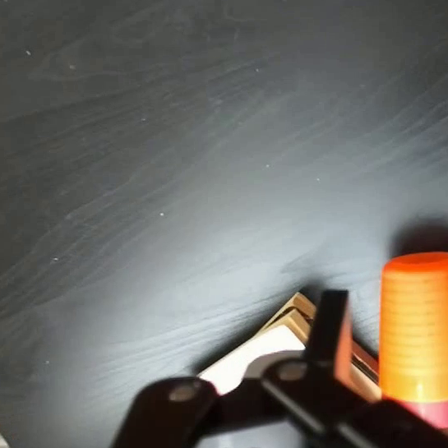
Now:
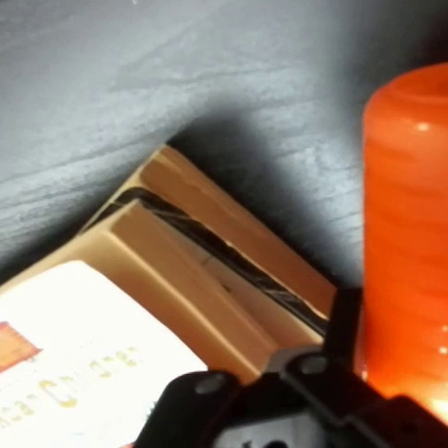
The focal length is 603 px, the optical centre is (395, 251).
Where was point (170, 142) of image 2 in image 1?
[300, 291]
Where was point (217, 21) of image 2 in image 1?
[323, 246]
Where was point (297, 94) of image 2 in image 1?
[352, 270]
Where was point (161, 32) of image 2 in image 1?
[302, 250]
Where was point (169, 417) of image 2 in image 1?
on the gripper
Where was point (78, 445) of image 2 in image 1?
hidden
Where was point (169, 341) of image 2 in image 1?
hidden
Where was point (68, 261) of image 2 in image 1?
[278, 327]
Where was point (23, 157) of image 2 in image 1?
[240, 300]
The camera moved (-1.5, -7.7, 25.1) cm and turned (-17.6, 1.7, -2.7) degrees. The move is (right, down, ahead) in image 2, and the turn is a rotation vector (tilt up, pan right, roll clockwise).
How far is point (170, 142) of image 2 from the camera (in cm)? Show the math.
Match in image 1: (300, 291)
Lens distortion: small
Corrected for the turn = (300, 291) rotated by (17.6, -1.7, 2.7) degrees = (281, 97)
Parallax in x = 281 - 170 = 111 px
Pixels from centre = 281 - 395 = -114 px
Depth = (focal length * move right - pixels from centre * move ahead) / parallax = (603 * (-1.5) - (-114) * 25.1) / 111 = (-904.5 - (-2861.4)) / 111 = 1956.9 / 111 = 17.6 cm
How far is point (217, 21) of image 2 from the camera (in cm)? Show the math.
Match in image 1: (323, 246)
Lens distortion: small
Corrected for the turn = (323, 246) rotated by (17.6, -1.7, 2.7) degrees = (305, 50)
Parallax in x = 305 - 217 = 88 px
Pixels from centre = 305 - 395 = -90 px
Depth = (focal length * move right - pixels from centre * move ahead) / parallax = (603 * (-1.5) - (-90) * 25.1) / 88 = (-904.5 - (-2259)) / 88 = 1354.5 / 88 = 15.4 cm
